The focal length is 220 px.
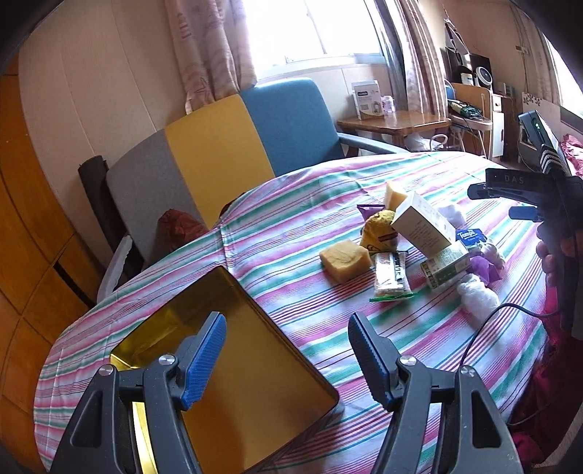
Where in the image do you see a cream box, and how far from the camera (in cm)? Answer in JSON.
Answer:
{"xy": [422, 228], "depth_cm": 27.9}

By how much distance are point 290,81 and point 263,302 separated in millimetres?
1055

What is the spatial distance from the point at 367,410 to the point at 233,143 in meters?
1.010

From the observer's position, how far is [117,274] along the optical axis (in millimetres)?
701

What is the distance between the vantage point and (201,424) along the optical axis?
21.2 centimetres

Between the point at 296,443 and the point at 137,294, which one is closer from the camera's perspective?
the point at 296,443

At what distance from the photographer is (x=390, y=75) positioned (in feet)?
3.741

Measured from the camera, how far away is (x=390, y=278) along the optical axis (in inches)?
10.93

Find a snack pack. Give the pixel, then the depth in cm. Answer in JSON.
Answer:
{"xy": [390, 273], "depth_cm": 28.5}

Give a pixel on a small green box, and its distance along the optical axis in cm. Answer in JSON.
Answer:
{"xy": [446, 264], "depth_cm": 24.1}

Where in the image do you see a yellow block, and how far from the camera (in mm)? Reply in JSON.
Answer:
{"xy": [344, 260], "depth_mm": 322}

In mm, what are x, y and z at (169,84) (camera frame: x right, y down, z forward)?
(-630, -913, 822)

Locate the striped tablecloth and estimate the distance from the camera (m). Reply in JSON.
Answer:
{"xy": [292, 233], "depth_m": 0.466}

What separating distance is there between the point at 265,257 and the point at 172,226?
65.1 centimetres

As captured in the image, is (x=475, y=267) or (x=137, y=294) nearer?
(x=475, y=267)

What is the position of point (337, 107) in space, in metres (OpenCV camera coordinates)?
(0.332, -0.955, 1.202)

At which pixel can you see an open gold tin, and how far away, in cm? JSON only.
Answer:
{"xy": [255, 379], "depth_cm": 24.9}

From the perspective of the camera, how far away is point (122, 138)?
872mm

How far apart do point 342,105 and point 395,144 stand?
1.850 feet

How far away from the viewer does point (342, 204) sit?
0.498 meters

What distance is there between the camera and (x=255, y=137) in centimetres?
89.6

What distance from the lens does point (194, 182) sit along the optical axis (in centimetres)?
90.6
